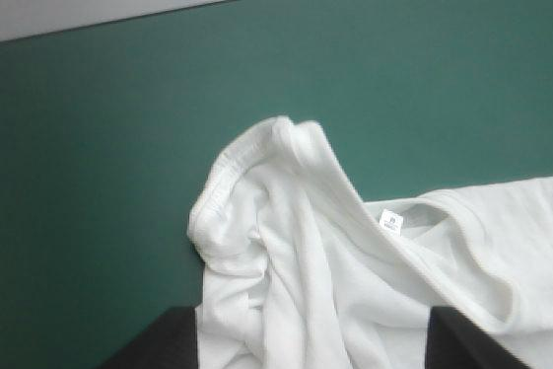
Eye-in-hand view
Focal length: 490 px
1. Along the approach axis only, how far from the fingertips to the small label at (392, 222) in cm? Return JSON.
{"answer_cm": 20.0}
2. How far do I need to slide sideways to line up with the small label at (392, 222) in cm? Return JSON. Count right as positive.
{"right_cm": 5.4}
